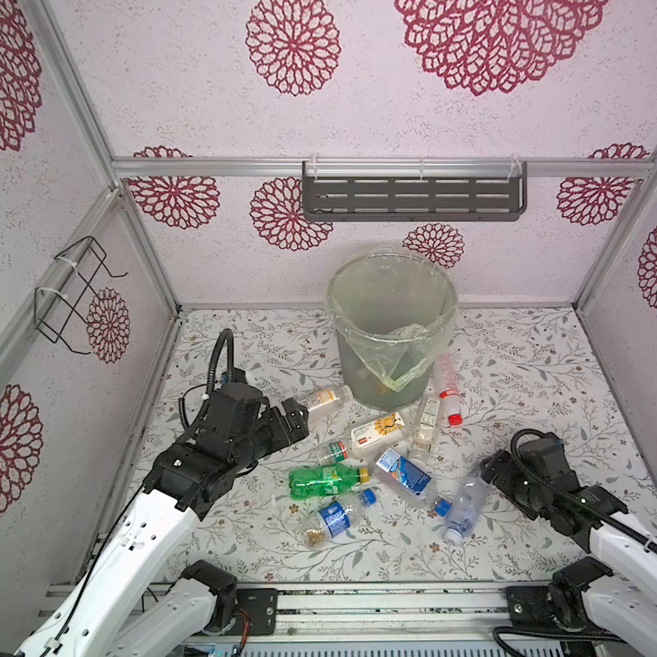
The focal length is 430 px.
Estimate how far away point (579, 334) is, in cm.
118.0
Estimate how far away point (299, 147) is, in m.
0.930
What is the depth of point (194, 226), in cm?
108.0
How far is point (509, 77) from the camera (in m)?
0.830
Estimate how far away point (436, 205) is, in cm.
95.0
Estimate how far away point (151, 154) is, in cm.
93.4
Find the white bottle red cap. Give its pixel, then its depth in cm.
(446, 374), 102.0 cm
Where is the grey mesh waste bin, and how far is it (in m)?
(392, 323), 0.809 m
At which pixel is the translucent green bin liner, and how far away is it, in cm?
(407, 303), 97.0 cm
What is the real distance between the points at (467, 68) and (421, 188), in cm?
23.4
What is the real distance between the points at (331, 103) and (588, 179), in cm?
60.9
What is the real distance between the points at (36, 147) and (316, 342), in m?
0.689
